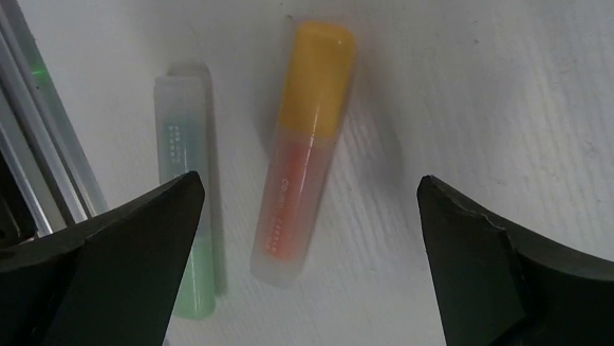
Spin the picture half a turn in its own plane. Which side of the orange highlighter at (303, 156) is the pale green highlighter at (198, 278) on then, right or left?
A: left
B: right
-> B: right
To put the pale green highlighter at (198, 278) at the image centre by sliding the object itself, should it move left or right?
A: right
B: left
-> A: right
